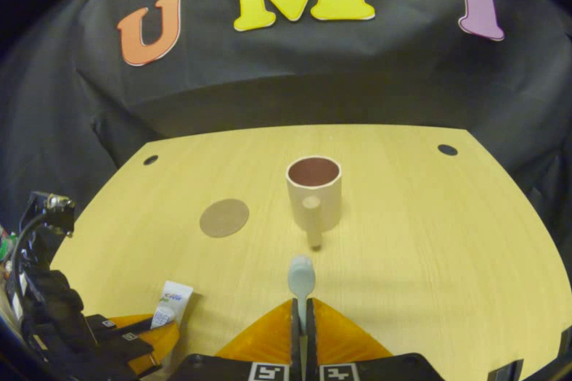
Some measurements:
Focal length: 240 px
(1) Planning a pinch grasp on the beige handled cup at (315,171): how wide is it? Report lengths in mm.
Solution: approximately 68 millimeters
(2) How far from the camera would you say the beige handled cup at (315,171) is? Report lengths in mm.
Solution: approximately 364 millimeters
